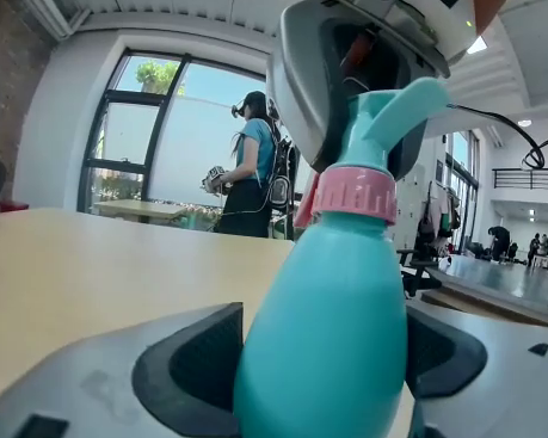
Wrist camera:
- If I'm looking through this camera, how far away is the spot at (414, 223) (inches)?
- 83.3in
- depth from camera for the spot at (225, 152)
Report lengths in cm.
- 220.7cm
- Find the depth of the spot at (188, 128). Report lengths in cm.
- 206.4cm
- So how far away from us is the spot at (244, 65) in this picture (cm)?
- 196.5cm
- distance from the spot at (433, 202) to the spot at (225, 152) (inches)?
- 137.5in
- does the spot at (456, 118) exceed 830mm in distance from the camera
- yes
